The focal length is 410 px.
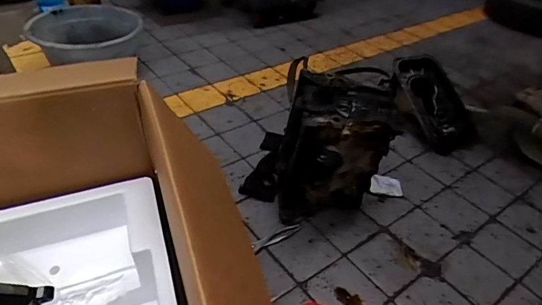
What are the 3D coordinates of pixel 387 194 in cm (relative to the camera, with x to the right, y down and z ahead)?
(34.9, 12.7, 123.9)

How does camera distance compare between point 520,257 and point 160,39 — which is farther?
point 160,39

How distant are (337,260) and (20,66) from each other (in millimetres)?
1504

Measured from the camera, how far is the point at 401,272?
3.391ft

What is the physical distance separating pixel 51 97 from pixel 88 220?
11.05 inches

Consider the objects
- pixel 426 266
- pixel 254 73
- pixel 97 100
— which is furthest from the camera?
pixel 254 73

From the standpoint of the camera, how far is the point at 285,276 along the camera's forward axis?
1.01 metres

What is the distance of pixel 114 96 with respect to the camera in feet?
2.57

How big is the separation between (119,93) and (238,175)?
0.57m

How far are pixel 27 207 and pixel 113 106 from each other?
27.4cm

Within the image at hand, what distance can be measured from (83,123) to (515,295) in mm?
1062

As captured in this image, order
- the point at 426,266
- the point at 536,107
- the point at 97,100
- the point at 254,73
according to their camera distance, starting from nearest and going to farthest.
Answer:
the point at 97,100 < the point at 426,266 < the point at 536,107 < the point at 254,73

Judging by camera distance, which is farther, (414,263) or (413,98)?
(413,98)

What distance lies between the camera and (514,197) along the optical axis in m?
1.29

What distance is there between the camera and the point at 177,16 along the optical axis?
2.31 m

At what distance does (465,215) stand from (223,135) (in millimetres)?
811

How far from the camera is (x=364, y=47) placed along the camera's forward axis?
2.06 metres

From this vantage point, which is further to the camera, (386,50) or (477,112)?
(386,50)

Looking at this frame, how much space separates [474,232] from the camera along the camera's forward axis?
45.59 inches

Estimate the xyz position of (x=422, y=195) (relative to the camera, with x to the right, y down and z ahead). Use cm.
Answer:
(45.8, 13.0, 125.3)

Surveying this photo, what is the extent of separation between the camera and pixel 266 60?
6.512 feet

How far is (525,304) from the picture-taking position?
0.99 metres

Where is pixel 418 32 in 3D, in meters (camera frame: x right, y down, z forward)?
(0.777, -0.633, 2.183)
